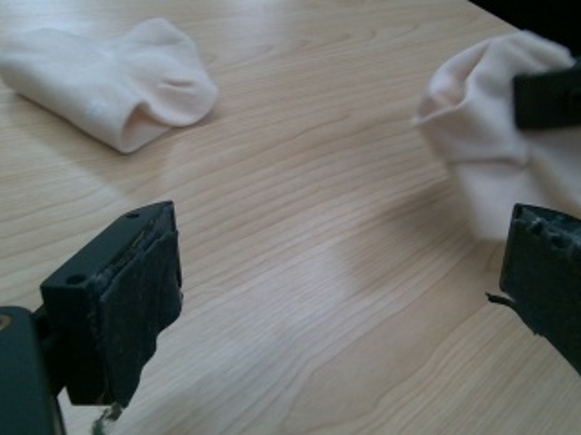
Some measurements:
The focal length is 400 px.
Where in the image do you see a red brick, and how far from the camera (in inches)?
no red brick in this image
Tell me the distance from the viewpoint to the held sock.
6.4 inches
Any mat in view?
no
